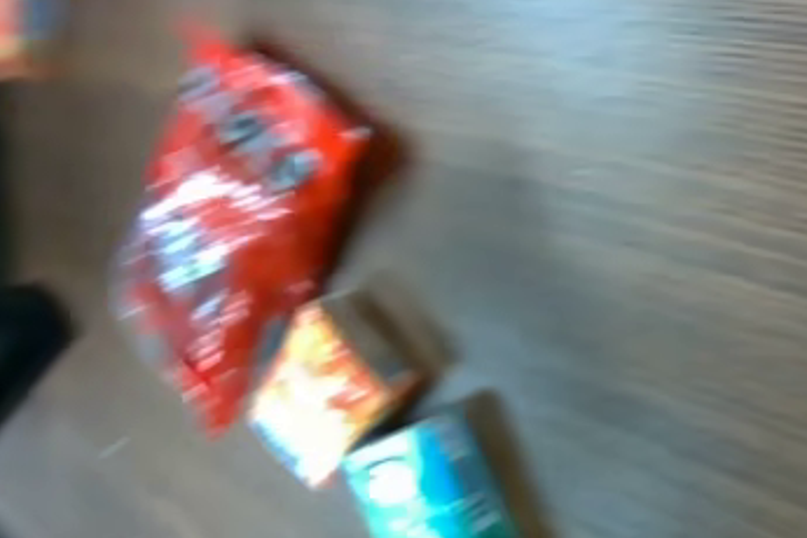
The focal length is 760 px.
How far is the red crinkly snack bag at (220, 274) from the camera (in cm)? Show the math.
Real span ≈ 15.3 cm
Edge pixels: (184, 396), (284, 65)
Span in pixels = √((284 − 184)² + (396 − 65)²) = 346 px
Depth = focal length × real span / span in pixels = 760 × 15.3 / 346 = 33.6 cm
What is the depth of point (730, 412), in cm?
24.1
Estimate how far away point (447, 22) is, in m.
0.270
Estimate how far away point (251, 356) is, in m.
0.335
